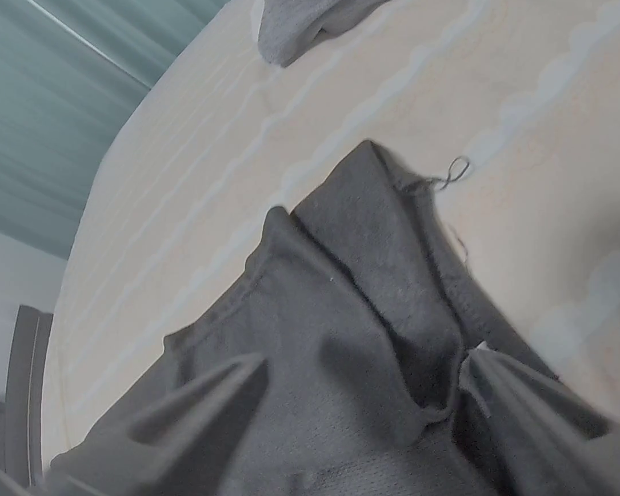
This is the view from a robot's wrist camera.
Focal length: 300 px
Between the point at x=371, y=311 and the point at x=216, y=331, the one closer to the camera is the point at x=371, y=311.
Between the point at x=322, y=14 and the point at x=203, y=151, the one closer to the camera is the point at x=322, y=14.
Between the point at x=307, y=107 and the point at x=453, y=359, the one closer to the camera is the point at x=453, y=359.
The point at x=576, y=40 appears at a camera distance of 3.4 inches.
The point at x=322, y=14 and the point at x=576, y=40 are 7.6 inches apart.
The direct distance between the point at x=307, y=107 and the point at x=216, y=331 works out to 6.6 inches.
